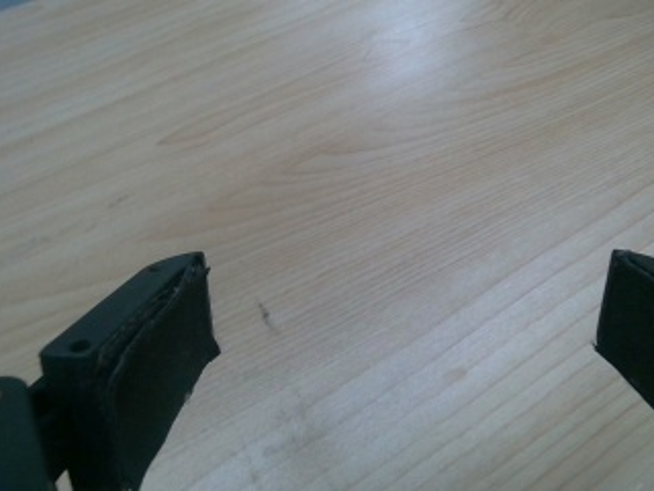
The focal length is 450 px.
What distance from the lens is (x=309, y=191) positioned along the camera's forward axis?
0.708 ft

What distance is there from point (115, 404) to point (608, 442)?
160mm

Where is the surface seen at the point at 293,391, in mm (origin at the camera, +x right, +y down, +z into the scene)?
(-13, 56, 170)

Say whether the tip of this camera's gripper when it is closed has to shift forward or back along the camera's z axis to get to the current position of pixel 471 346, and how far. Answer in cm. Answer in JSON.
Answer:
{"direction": "forward", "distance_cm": 5.8}

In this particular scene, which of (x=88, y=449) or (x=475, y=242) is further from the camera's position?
(x=475, y=242)

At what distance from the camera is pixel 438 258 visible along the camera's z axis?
19.1 centimetres

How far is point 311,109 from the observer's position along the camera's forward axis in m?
0.244

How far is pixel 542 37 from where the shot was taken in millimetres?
256

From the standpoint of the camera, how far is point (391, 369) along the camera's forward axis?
0.169m

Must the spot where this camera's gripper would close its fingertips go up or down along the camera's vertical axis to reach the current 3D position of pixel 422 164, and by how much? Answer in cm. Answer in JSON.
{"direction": "up", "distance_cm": 4.8}

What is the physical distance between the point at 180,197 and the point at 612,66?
0.245 m

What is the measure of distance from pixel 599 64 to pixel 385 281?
183 mm

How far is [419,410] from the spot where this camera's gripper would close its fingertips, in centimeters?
7.4

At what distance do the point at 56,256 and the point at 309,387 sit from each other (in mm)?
135

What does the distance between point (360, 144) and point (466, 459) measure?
0.151 m

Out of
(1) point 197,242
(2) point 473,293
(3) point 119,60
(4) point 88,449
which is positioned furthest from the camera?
(3) point 119,60

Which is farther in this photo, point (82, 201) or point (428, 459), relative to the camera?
point (82, 201)

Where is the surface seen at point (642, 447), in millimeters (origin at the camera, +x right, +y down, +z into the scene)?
(109, 70, 145)

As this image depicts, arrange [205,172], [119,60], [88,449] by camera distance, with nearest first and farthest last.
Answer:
[88,449] → [205,172] → [119,60]

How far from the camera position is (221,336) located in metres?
0.184

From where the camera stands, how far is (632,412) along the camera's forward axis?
0.151 meters

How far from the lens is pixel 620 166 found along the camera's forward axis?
205mm

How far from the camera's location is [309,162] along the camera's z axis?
0.739 ft

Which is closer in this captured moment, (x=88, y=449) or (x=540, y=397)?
(x=88, y=449)

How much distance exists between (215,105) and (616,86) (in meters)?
0.221

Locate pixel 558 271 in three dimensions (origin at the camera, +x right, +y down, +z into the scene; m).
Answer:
(0.098, 0.011, 0.182)

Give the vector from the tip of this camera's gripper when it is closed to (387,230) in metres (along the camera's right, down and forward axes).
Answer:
(0.011, -0.014, 0.088)
